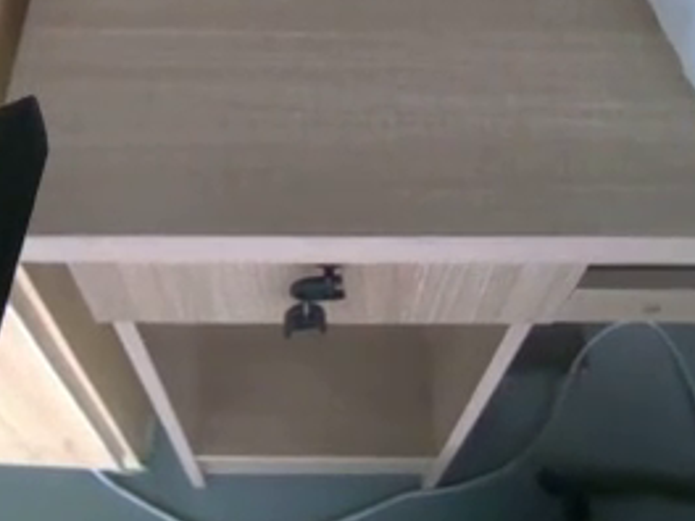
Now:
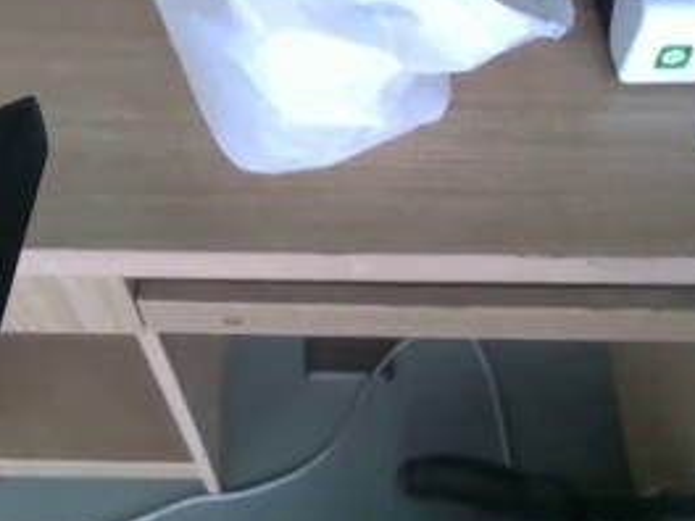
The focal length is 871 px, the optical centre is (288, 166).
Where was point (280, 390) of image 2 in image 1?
hidden
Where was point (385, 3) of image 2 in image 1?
out of view
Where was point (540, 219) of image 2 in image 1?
out of view
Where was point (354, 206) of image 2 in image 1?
out of view
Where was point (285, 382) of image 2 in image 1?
hidden
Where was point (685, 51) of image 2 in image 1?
out of view
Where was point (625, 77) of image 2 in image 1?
out of view
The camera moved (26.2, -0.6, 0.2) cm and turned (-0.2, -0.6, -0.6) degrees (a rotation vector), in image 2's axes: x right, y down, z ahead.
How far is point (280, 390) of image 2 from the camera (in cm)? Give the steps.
In image 1: hidden, so can't triangulate
Depth by eye ≈ 109.6 cm
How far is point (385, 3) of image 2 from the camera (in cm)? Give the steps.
In image 1: out of view, so can't triangulate
Depth by eye ≈ 34.4 cm
